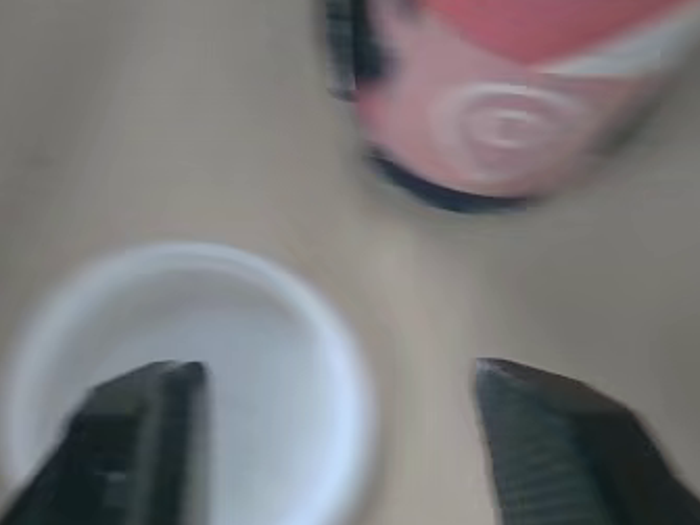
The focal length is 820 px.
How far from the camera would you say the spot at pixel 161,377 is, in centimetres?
8.2 cm
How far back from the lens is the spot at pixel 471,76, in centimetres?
14.6 cm
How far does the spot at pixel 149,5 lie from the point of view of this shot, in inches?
7.5 in
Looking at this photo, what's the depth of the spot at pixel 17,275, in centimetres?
16.4 cm
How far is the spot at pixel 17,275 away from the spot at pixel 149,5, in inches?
2.8 in
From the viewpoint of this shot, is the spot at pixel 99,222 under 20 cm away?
yep
